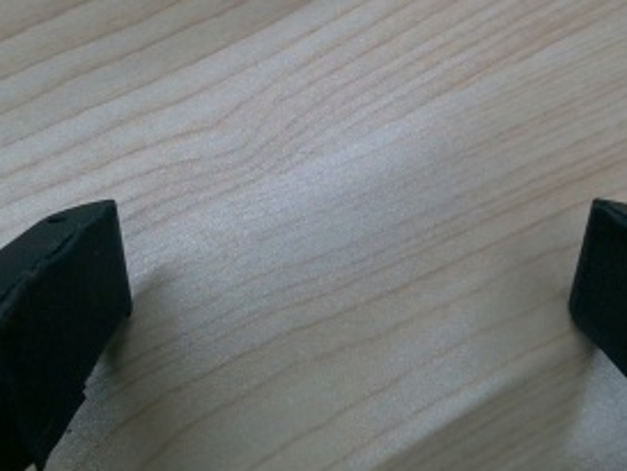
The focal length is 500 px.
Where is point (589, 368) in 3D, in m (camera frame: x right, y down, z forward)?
(0.057, 0.027, 0.101)

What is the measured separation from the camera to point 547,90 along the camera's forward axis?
126 mm

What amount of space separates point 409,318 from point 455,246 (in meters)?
0.020

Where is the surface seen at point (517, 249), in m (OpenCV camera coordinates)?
(0.045, 0.003, 0.110)

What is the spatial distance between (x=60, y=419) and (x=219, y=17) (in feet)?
0.345

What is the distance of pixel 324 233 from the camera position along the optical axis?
0.111m

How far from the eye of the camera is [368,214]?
0.113m

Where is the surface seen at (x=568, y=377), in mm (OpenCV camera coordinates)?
(52, 29, 100)

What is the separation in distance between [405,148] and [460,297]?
0.123 ft

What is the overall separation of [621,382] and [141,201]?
0.359 feet

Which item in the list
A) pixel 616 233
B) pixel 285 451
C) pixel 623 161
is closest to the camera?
pixel 616 233

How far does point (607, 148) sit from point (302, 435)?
98 millimetres

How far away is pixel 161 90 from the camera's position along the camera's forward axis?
0.407 feet

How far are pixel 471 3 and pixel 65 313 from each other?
125 mm

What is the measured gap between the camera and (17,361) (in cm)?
6.1

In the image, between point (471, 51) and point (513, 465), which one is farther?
point (471, 51)

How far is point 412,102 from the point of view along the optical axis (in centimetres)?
12.4

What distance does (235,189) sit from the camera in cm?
11.5

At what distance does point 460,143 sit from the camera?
0.393ft

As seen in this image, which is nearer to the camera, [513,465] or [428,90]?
[513,465]

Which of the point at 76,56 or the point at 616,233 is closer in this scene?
the point at 616,233

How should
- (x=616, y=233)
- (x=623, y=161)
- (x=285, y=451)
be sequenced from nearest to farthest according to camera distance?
(x=616, y=233) < (x=285, y=451) < (x=623, y=161)

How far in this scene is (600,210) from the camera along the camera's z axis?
0.257 feet
